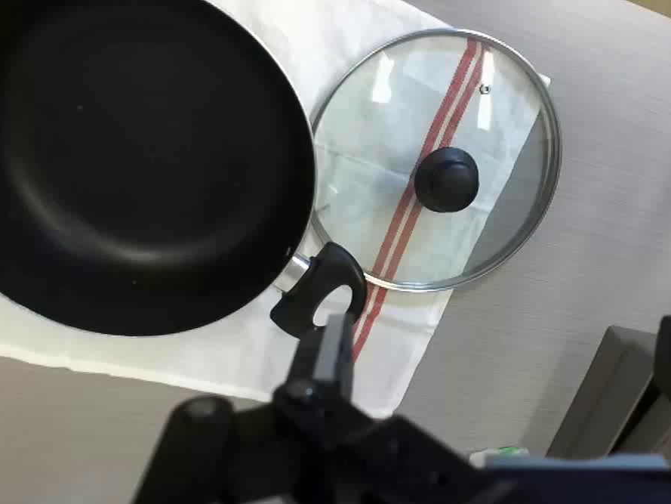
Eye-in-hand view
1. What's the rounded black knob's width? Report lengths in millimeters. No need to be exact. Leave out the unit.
57
